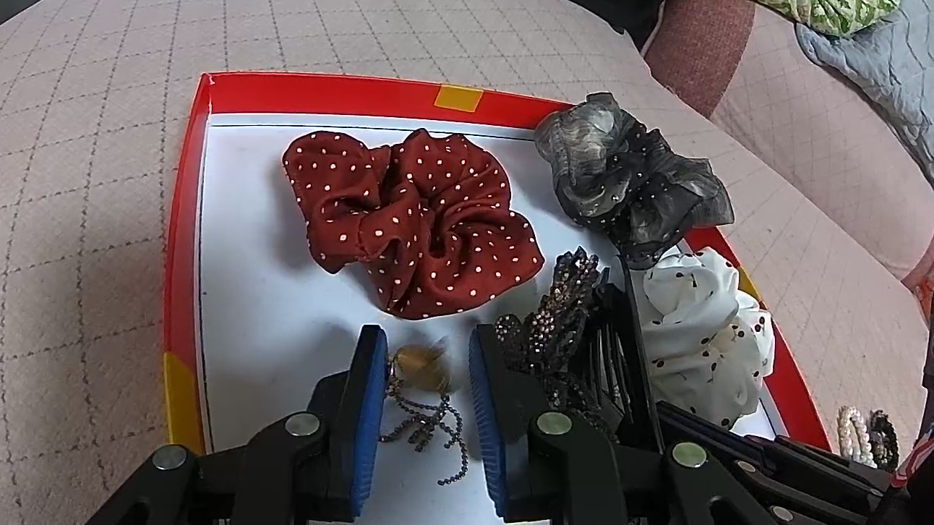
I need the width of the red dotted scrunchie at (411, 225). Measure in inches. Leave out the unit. 2.4
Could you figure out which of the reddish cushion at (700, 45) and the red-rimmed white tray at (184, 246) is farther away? reddish cushion
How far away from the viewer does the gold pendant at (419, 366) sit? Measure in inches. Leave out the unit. 5.3
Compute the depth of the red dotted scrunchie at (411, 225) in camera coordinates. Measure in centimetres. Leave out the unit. 12.7
